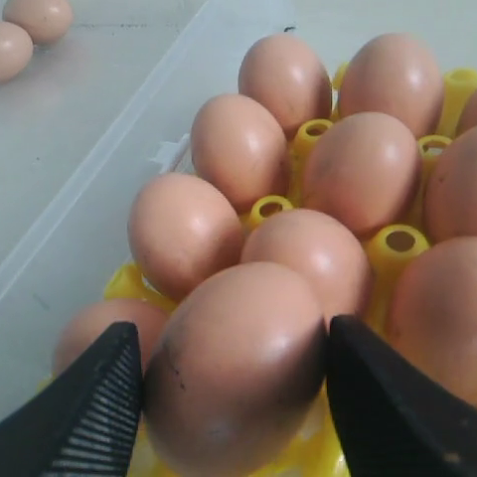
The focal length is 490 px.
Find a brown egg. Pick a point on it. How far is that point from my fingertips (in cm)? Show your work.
Where the fingertips would meet: at (232, 357), depth ≈ 12.0 cm
Brown egg: at (228, 398), depth ≈ 10.2 cm
Forward = object depth − fingertip depth = 10.2 − 12.0 = -1.8 cm
Right of the fingertips ≈ -0.1 cm
Down from the fingertips ≈ 0.3 cm
Total distance = √(forward² + right² + down²) = √((-1.8)² + (-0.1)² + 0.3²) = 1.8 cm
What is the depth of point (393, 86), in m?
0.193
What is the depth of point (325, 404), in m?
0.137
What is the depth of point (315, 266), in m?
0.145
